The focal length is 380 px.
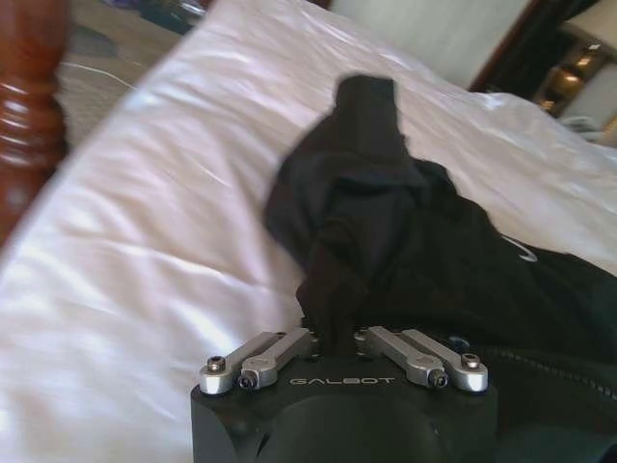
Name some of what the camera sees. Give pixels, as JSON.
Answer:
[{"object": "jacket", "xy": [386, 241]}]

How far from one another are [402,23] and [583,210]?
2.987m

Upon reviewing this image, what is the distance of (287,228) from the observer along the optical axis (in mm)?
266

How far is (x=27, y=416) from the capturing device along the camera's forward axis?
14.2 cm

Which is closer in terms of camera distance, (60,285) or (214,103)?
(60,285)

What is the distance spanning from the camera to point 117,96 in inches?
60.46

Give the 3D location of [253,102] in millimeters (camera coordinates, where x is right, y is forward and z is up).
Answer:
(-72, 467, 165)

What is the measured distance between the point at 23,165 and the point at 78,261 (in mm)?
402

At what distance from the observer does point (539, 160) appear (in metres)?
1.018

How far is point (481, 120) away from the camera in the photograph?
1.159 metres

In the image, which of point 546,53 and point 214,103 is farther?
point 546,53

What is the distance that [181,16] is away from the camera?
2432 mm

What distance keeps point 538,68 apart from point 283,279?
3980 mm

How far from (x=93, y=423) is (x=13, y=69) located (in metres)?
0.463

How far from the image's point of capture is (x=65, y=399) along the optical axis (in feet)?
0.490

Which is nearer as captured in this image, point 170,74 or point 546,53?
point 170,74

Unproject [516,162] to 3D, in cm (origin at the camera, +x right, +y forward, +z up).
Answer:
(48.6, 89.7, 17.6)

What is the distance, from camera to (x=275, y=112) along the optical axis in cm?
47.5
